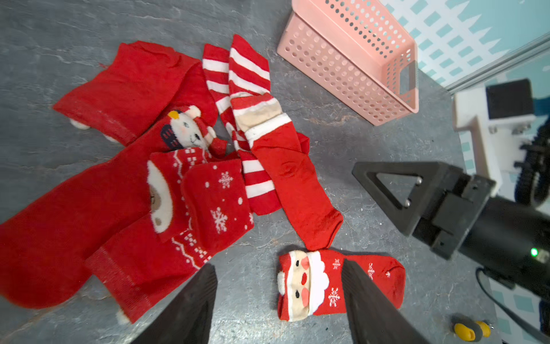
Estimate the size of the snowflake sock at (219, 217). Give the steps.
Physical span ≈ 8.1 cm
Edge pixels: (208, 163), (226, 247)
Span in the image = sqrt((226 - 208)^2 + (247 - 163)^2) = 86 px
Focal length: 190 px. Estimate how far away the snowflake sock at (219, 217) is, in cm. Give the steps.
Depth = focal length * physical span / span in the image = 190 * 8.1 / 86 = 17.9 cm
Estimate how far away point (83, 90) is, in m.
0.196
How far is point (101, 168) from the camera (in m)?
0.184
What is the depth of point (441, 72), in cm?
67.9
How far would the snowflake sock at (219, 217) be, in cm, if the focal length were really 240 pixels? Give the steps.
Depth = focal length * physical span / span in the image = 240 * 8.1 / 86 = 22.6 cm
